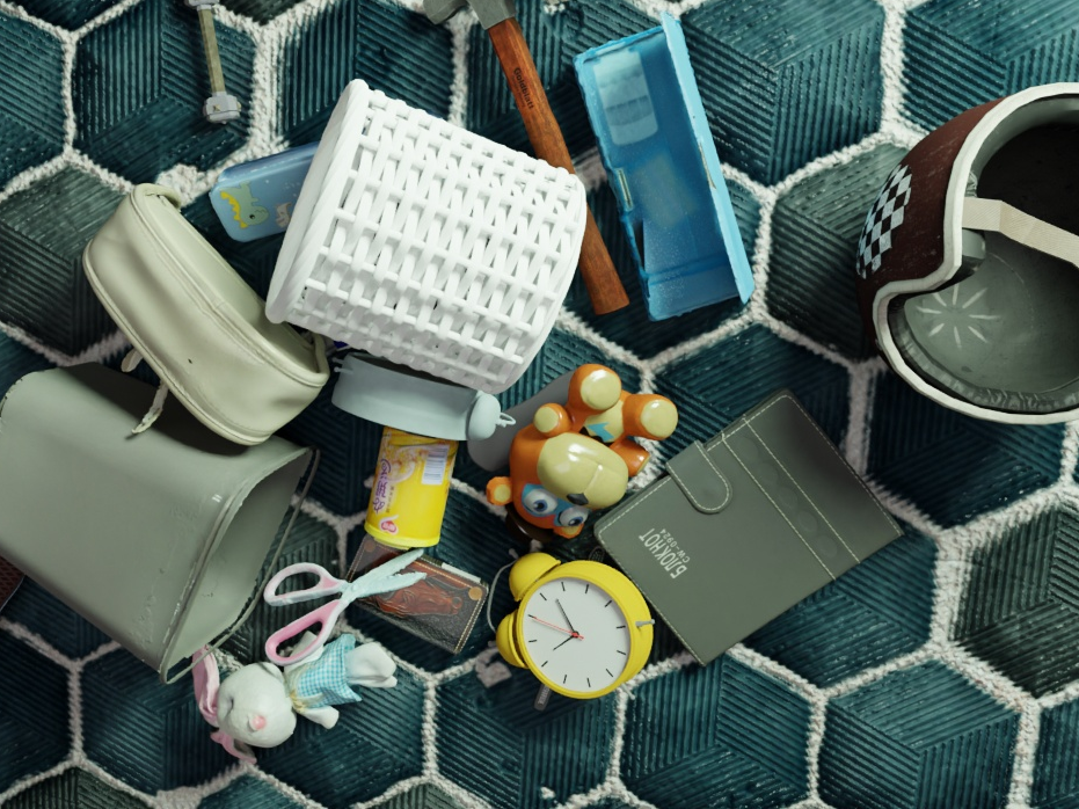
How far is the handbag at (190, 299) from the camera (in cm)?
87.6
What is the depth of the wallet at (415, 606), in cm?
97.0
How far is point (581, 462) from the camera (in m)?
0.844
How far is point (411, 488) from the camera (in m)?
0.896
